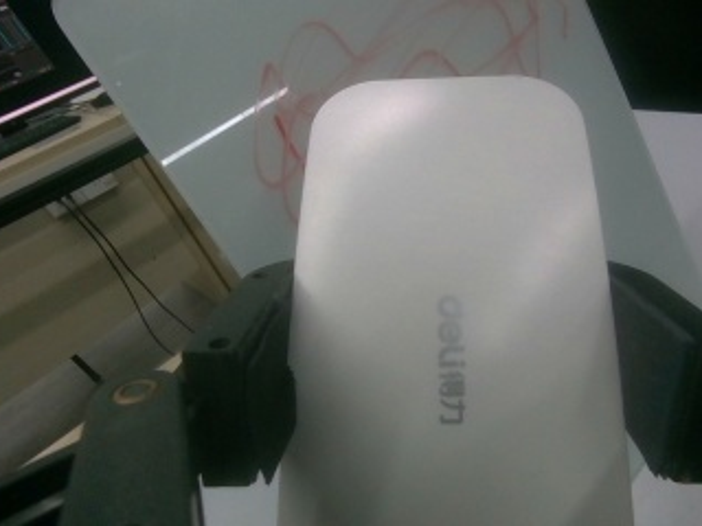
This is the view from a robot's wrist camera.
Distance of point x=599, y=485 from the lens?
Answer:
~7.7 centimeters
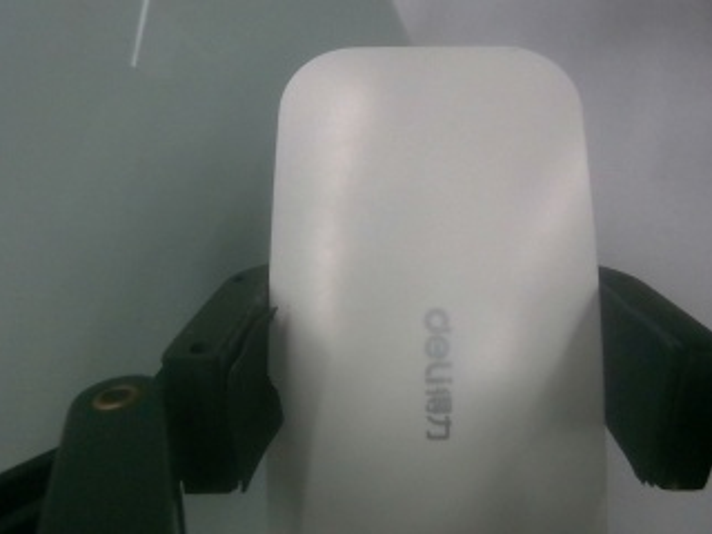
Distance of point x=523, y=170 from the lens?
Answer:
~9.0 centimeters
